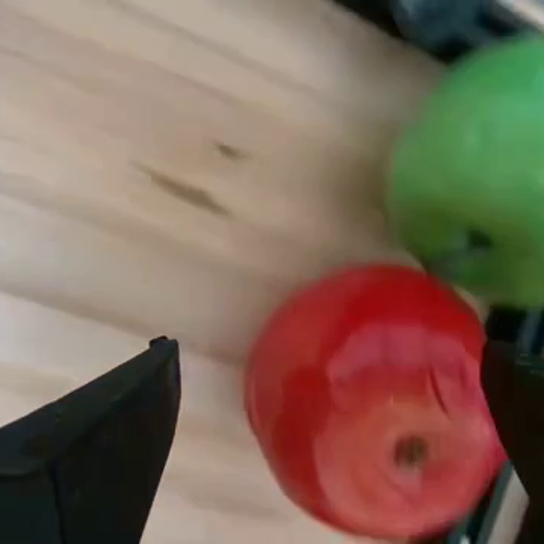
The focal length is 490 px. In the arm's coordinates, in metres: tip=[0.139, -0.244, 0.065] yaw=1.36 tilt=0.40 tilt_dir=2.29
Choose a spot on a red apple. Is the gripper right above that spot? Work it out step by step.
Red apple: pixel (372, 399)
Where the gripper would land: (309, 338)
Error right in the image ≈ 0.015 m
Error up in the image ≈ -0.015 m
Image right, in the arm's axes = (cos(yaw), sin(yaw)) = (cos(1.36), sin(1.36)) = (0.209, 0.978)
Image up, in the arm's axes = (-sin(yaw), cos(yaw)) = (-0.978, 0.209)
Move = error right × image right + error up × image up = 0.015 × (0.209, 0.978) + (-0.015) × (-0.978, 0.209) = (0.018, 0.012) m
New position = tip + move = (0.139, -0.244) + (0.018, 0.012) = (0.157, -0.232) m
Distance to move = √(0.018² + 0.012²) = 0.022 m
Lined up (within 0.02 m)? 0.022 ≥ 0.02, so no
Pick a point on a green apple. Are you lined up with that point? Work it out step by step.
Green apple: pixel (531, 168)
Where the gripper would land: (309, 338)
Error right in the image ≈ 0.058 m
Error up in the image ≈ 0.046 m
Image right, in the arm's axes = (cos(yaw), sin(yaw)) = (cos(1.36), sin(1.36)) = (0.209, 0.978)
Image up, in the arm's axes = (-sin(yaw), cos(yaw)) = (-0.978, 0.209)
Move = error right × image right + error up × image up = 0.058 × (0.209, 0.978) + 0.046 × (-0.978, 0.209) = (-0.033, 0.066) m
New position = tip + move = (0.139, -0.244) + (-0.033, 0.066) = (0.106, -0.178) m
Distance to move = √((-0.033)² + 0.066²) = 0.074 m
Lined up (within 0.02 m)? 0.074 ≥ 0.02, so no
